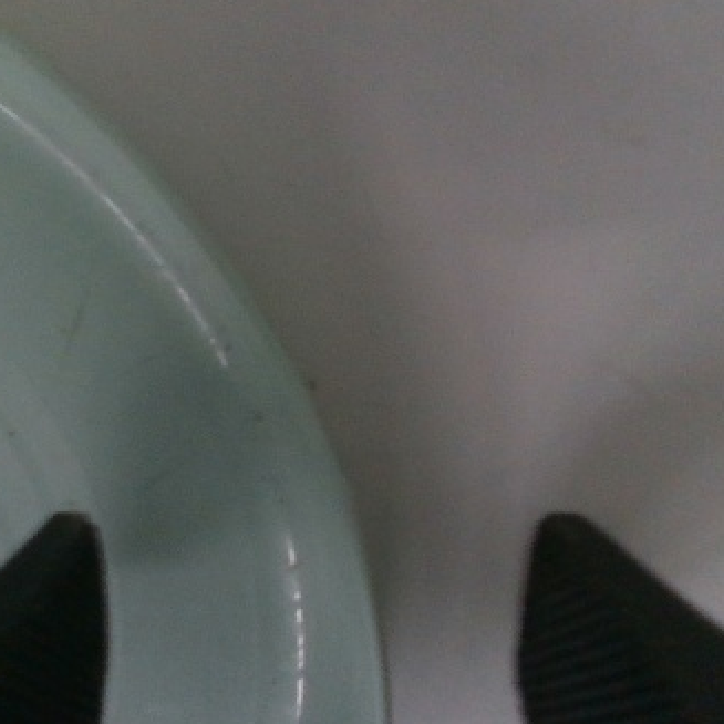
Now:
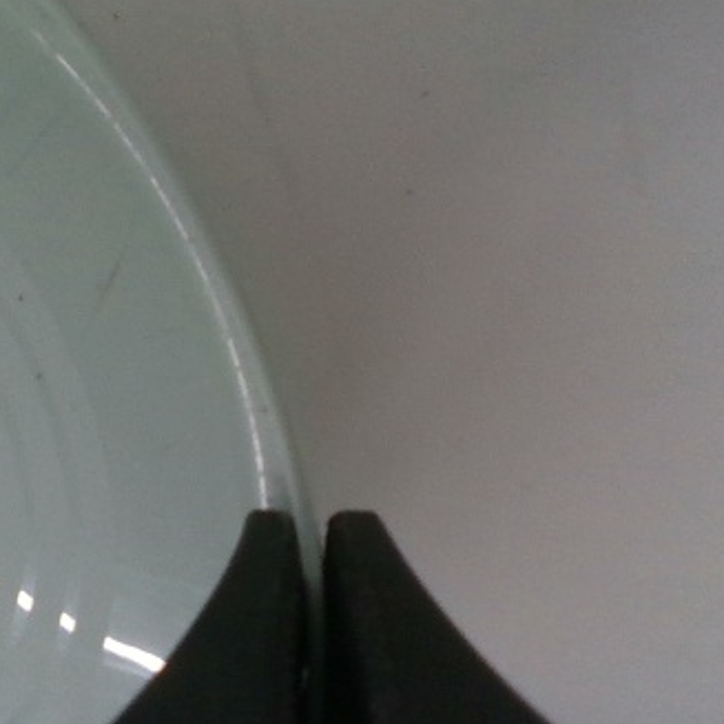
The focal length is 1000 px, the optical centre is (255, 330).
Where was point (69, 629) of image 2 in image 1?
out of view
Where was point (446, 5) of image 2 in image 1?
out of view
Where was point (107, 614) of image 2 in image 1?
out of view
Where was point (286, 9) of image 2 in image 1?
out of view
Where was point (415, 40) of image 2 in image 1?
out of view
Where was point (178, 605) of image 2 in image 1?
out of view
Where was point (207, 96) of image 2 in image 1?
out of view
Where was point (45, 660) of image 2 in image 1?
out of view
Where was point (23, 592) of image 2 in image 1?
out of view
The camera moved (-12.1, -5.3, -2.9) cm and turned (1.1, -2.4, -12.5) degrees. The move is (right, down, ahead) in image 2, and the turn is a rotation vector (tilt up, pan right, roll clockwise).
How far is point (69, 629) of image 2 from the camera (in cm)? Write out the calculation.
Same point in image 1: out of view, so can't triangulate
Estimated depth: about 15.0 cm
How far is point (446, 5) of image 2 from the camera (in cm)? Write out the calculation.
Same point in image 1: out of view, so can't triangulate
Estimated depth: about 16.0 cm
